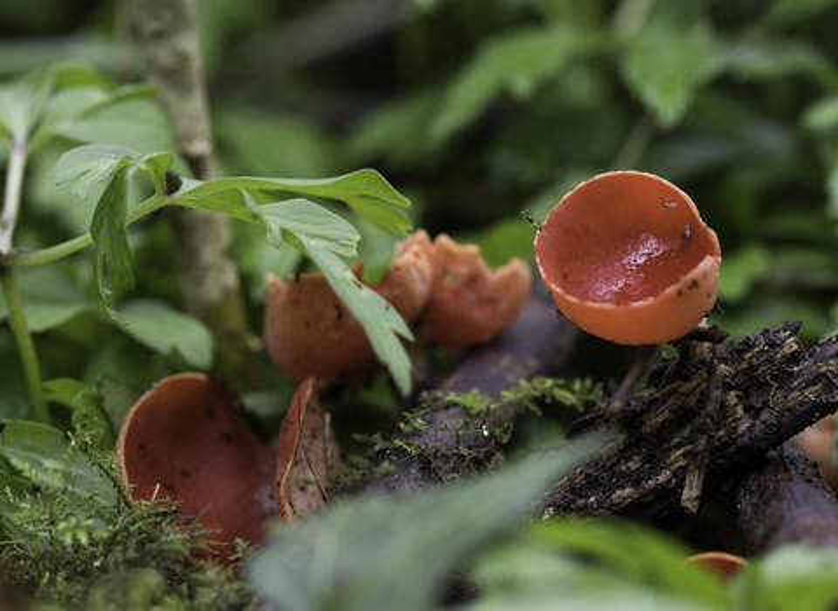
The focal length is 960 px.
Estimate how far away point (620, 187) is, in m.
0.190
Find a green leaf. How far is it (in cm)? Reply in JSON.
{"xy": [337, 187], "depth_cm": 19.6}
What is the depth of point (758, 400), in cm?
18.1
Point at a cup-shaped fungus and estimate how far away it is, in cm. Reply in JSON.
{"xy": [199, 458], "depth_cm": 21.8}
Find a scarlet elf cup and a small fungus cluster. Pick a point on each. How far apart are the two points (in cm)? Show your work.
Scarlet elf cup: pixel (629, 259), depth ≈ 19.5 cm
Small fungus cluster: pixel (414, 290), depth ≈ 21.5 cm
Gap in the image plane ≈ 4.4 cm
Depth gap = 21.5 - 19.5 = 2.0 cm
Total distance = √(gap in the image plane² + depth gap²) = √(4.4² + 2.0²) = 4.8 cm
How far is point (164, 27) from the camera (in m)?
0.254
